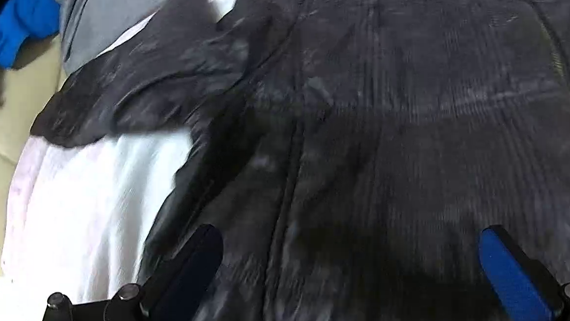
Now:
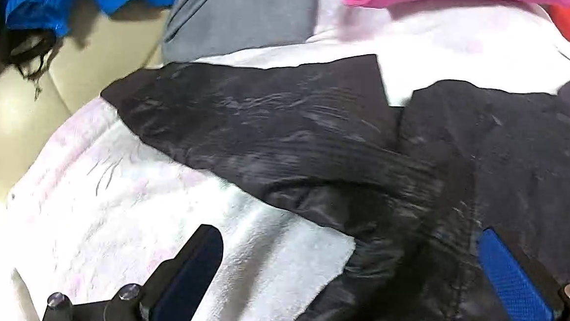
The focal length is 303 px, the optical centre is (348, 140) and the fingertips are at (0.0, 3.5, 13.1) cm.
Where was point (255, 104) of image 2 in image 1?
[122, 66]
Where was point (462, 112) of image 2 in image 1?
out of view
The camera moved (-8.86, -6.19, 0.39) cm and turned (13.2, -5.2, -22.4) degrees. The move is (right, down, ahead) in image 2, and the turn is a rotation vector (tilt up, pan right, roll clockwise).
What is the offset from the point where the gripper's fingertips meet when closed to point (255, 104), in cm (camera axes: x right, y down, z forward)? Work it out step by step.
Same point in image 1: (122, 66)
Lens distortion: too large to triangulate
Estimated depth ~ 28.6 cm
Right of the camera ~ -9.1 cm
Down from the camera ~ -3.6 cm
From the fingertips = (right, down, depth) - fingertips = (-9.1, -3.6, 28.6) - (0.0, 3.5, 13.1) = (-9.1, -7.1, 15.5) cm
Between the fingers? no
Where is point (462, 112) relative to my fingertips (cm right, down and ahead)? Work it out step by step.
Same point in image 1: out of view, so can't triangulate
Estimated depth ~ 26.9 cm
Right of the camera ~ 10.7 cm
Down from the camera ~ -2.6 cm
From the fingertips = (right, down, depth) - fingertips = (10.7, -2.6, 26.9) - (0.0, 3.5, 13.1) = (10.7, -6.1, 13.8) cm
Between the fingers? no
